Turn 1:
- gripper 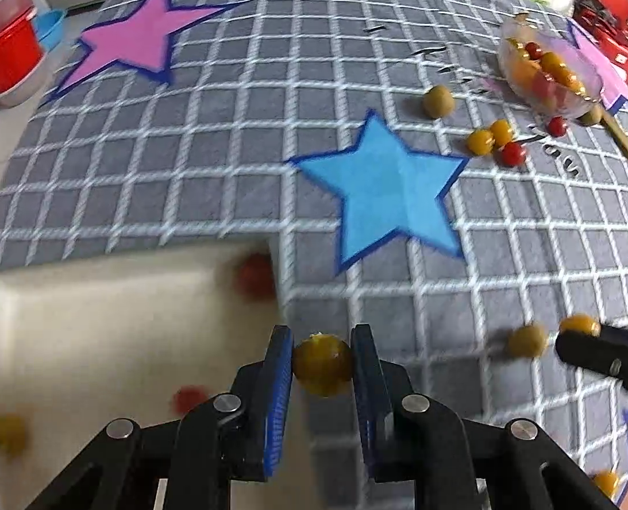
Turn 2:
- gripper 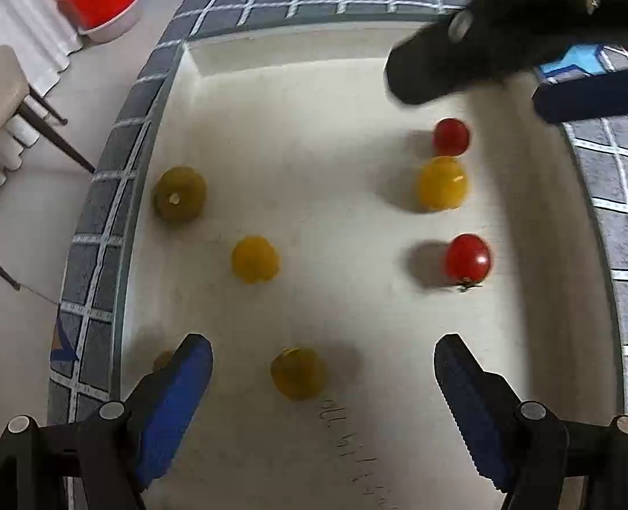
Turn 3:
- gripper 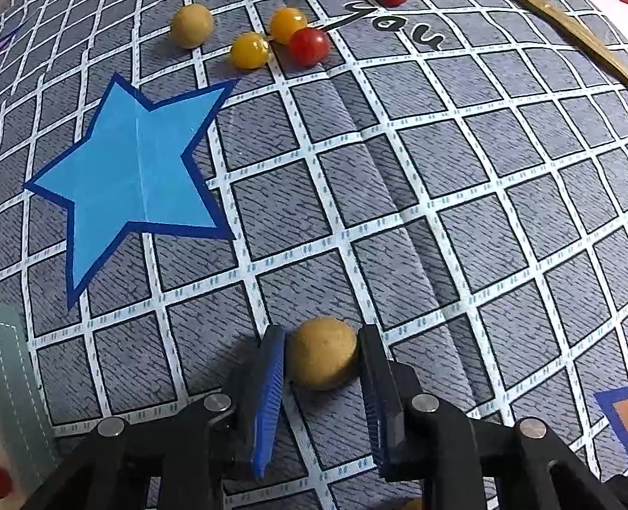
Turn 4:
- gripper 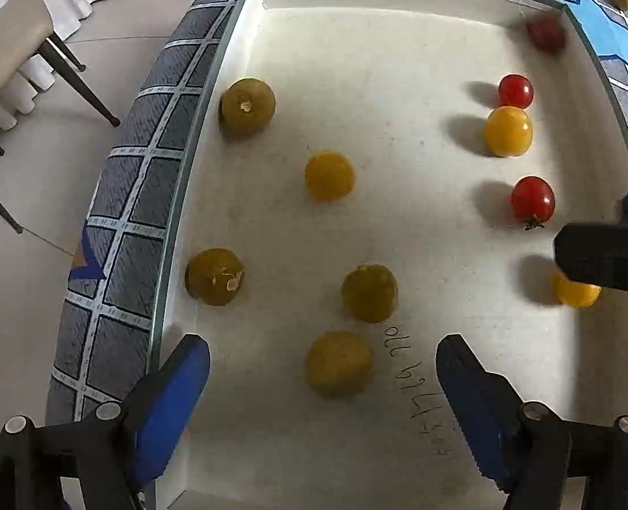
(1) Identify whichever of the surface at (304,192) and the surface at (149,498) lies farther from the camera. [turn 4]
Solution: Probably the surface at (304,192).
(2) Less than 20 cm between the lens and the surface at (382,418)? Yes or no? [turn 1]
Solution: Yes
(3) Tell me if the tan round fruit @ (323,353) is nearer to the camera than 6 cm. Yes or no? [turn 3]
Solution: No
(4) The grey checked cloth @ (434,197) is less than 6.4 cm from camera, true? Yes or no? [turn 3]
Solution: No
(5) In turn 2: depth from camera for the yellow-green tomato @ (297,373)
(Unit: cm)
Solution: It's about 13.1 cm away.
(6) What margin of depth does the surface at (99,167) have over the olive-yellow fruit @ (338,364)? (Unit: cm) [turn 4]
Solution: It's 70.9 cm farther away.
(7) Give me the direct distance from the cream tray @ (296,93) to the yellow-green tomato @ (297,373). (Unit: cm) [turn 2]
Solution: Approximately 15.7 cm.
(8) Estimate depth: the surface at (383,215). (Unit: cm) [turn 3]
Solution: 14.4 cm.
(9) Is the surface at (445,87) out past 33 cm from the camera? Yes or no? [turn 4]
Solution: No
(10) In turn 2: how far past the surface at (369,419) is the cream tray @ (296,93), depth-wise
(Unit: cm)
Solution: About 6.1 cm.
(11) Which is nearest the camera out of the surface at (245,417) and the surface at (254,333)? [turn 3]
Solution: The closer one is the surface at (245,417).
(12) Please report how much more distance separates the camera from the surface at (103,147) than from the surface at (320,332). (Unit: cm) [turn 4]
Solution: 70.3 cm, approximately.
